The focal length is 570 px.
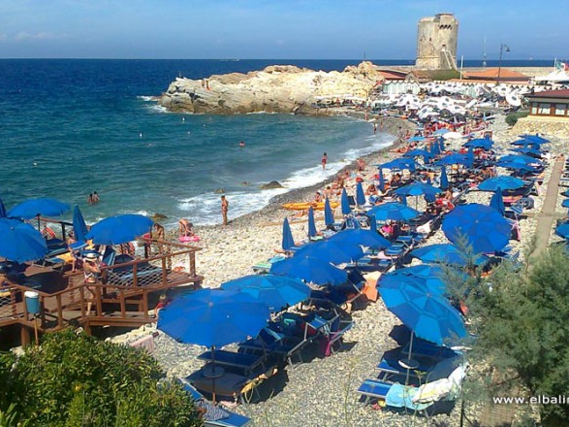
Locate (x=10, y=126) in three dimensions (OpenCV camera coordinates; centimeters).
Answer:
(-2593, -820, 5372)

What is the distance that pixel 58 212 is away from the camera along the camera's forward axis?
599 inches

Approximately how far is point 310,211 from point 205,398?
27.2 ft

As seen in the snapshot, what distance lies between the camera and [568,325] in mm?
5332

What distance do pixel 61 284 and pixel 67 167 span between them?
24686 millimetres

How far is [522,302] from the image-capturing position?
19.0 feet

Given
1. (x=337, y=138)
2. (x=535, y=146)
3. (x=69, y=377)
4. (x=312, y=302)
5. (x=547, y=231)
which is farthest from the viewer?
(x=337, y=138)

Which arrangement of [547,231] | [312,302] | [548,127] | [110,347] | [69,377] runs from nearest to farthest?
[69,377], [110,347], [312,302], [547,231], [548,127]

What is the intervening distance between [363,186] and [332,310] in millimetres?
15824

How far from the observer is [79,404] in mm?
4271

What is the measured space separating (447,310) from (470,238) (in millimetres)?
4322

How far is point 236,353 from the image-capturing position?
9.73 meters

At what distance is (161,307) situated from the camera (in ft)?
39.0

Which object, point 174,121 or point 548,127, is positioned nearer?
point 548,127

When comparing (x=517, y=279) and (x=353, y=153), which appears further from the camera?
(x=353, y=153)

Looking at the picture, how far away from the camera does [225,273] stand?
49.1 feet

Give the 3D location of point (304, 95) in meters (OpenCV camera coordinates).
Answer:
(2.39, -13.82, 66.49)

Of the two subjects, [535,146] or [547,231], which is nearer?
[547,231]

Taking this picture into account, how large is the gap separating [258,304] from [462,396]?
388 centimetres

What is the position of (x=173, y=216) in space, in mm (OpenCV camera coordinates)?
(-4789, 146, 24592)

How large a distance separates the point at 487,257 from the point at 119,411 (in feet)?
33.9

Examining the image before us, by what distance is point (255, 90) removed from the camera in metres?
67.5

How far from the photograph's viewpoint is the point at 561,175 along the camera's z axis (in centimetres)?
2514
